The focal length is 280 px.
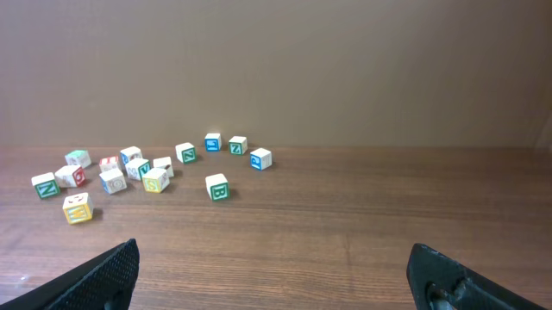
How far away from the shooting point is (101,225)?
1.309ft

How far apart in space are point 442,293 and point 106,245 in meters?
0.396

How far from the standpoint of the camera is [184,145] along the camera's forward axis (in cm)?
57.5

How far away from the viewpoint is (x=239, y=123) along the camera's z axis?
0.623 meters

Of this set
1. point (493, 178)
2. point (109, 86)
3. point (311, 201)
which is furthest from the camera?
point (109, 86)

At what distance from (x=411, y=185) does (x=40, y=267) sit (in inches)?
21.25

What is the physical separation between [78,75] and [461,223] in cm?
76.0

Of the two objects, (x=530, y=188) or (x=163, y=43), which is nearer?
(x=530, y=188)

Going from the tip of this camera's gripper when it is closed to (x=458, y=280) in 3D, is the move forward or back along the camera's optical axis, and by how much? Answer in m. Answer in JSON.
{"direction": "back", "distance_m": 0.024}

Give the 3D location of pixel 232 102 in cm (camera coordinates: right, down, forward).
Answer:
(-8.8, -11.1, 60.3)

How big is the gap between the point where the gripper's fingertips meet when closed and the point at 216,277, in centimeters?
24.9

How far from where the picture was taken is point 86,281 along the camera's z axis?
0.069m

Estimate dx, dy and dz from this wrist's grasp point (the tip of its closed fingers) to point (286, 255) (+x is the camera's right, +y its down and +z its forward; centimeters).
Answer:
(1.7, 8.8, 24.4)

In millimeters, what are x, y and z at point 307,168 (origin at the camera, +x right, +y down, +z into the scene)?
(66, 27, 539)

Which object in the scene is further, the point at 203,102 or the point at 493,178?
the point at 203,102

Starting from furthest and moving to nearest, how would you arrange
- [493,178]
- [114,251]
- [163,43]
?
[163,43] → [493,178] → [114,251]

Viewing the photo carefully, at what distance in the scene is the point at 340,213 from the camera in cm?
41.2

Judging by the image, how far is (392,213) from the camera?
0.407 meters

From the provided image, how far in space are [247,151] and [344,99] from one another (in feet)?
0.769

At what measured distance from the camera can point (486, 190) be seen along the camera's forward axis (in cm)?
45.6

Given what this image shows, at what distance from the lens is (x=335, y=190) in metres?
0.465

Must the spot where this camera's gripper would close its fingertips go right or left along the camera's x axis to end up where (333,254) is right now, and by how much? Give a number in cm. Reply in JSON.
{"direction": "right", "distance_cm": 7.3}

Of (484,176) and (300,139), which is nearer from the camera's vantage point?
(484,176)

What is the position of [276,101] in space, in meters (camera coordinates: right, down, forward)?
(0.007, -0.113, 0.594)

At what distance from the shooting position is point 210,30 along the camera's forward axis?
0.540m

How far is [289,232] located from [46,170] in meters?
0.517
